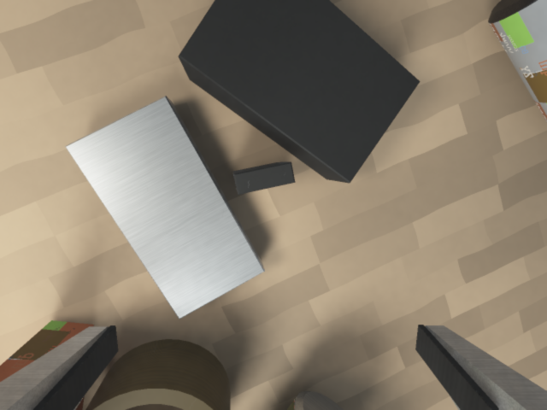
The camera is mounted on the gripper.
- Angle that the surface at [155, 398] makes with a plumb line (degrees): 90
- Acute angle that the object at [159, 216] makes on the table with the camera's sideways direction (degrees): 62
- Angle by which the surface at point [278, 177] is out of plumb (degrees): 90
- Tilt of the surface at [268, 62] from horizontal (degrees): 0
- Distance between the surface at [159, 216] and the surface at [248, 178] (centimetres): 6.7
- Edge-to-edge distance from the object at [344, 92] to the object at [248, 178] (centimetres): 1.1
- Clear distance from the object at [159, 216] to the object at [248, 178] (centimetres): 1.0
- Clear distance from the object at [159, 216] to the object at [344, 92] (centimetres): 1.9
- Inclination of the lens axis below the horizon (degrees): 78
